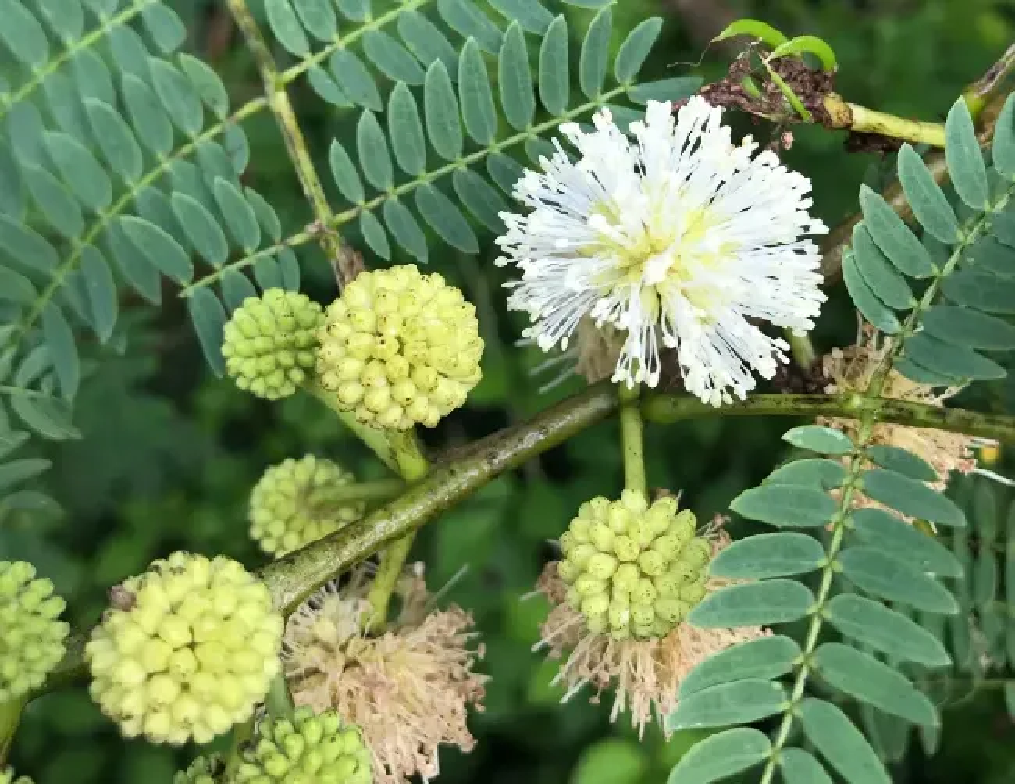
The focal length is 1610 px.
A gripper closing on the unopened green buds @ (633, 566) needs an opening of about 1 centimeter.
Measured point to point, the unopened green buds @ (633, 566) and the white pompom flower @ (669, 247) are 2 centimeters apart.
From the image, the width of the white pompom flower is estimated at 2 centimeters.
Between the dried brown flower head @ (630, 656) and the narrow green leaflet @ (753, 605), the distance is 2 centimeters.
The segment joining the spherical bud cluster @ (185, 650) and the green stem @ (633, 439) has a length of 4 centimeters.
